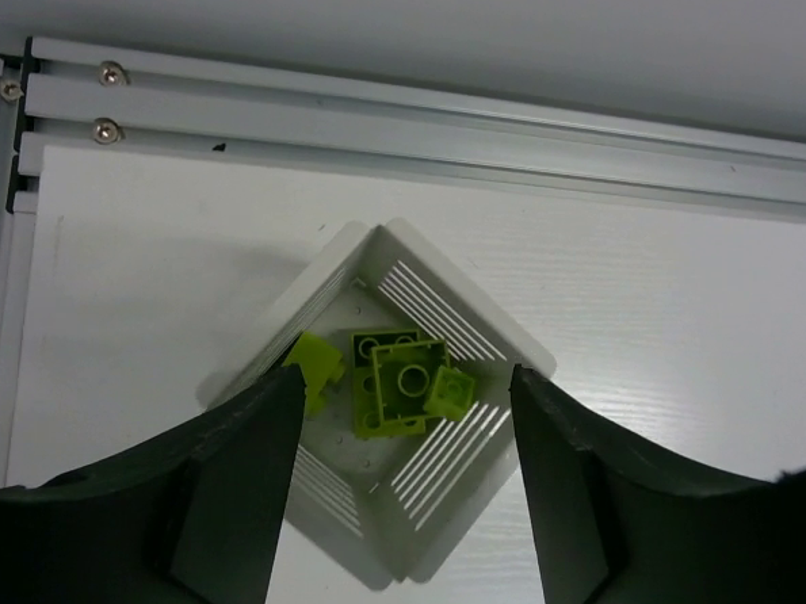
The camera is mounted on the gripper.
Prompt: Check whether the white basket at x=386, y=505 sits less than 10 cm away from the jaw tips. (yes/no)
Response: Yes

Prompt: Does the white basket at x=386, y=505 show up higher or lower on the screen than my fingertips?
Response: Lower

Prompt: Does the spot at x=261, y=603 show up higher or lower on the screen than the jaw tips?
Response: Lower

